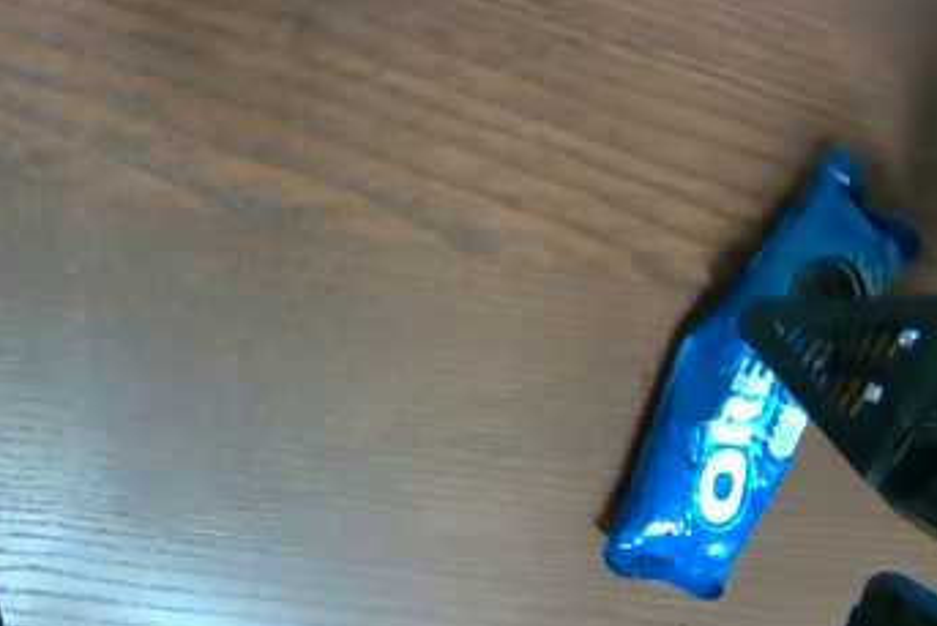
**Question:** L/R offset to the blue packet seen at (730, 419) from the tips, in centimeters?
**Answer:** Just about 12.1 cm right.

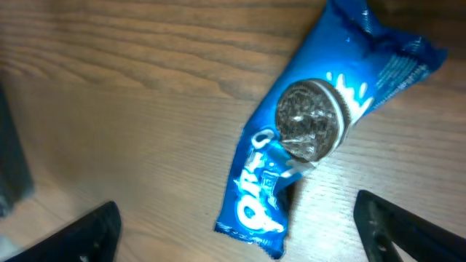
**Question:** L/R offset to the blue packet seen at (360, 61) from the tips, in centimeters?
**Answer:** Just about 6.0 cm right.

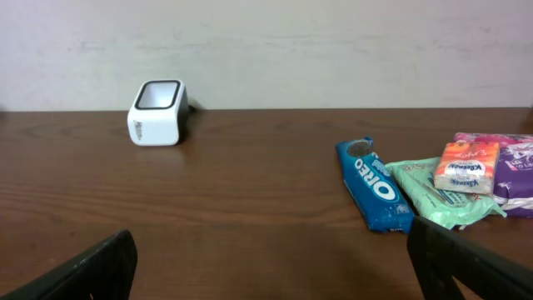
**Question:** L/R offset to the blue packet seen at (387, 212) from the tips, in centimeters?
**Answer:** Just about 13.6 cm right.

